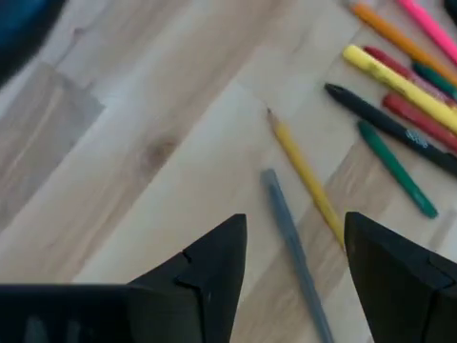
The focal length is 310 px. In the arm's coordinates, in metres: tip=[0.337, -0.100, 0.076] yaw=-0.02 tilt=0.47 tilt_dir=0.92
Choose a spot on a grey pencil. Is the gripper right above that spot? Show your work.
Grey pencil: pixel (295, 255)
Spot straight below the gripper: (247, 209)
Offset right in the image: about 0.031 m
Offset up in the image: about -0.030 m
Image right, in the arm's axes = (cos(yaw), sin(yaw)) = (cos(-0.02), sin(-0.02)) = (1.000, -0.020)
Image up, in the arm's axes = (-sin(yaw), cos(yaw)) = (0.020, 1.000)
Move = offset right * image right + offset up * image up = 0.031 * (1.000, -0.020) + (-0.030) * (0.020, 1.000) = (0.030, -0.031) m
Goal = tip + move = (0.337, -0.100) + (0.030, -0.031) = (0.367, -0.131) m
Distance to move = sqrt(0.030^2 + (-0.031)^2) = 0.043 m
Lined up (within 0.02 m)? 0.043 >= 0.02, so no
